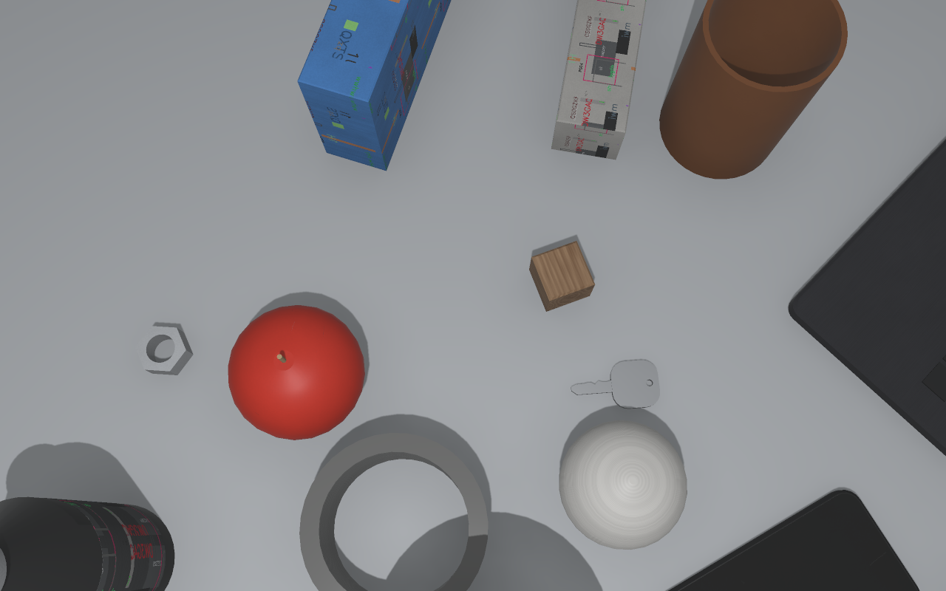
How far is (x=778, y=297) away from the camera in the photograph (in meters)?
0.52

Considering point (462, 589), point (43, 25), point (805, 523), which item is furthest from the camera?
point (43, 25)

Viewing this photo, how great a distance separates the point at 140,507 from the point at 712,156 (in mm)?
384

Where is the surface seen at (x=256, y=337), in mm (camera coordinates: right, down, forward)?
(-112, 22, 456)

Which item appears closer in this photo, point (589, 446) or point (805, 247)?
point (589, 446)

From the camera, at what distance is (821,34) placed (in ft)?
1.53

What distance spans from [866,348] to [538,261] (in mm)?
194

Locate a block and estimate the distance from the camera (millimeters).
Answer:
(561,275), 499 millimeters

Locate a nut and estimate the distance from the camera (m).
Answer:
(154, 341), 0.512 m

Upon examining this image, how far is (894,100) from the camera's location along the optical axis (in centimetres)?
55.6

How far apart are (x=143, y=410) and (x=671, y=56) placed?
15.42 inches

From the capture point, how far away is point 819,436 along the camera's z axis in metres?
0.50

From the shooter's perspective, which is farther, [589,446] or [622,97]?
[622,97]

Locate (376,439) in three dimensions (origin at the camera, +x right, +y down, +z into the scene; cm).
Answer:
(-5.0, 7.5, 45.6)

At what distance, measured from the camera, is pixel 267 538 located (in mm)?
491

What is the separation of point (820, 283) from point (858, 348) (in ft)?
0.14

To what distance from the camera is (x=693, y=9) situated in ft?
1.88

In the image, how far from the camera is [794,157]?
54.7 cm

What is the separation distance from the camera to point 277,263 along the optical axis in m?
0.53
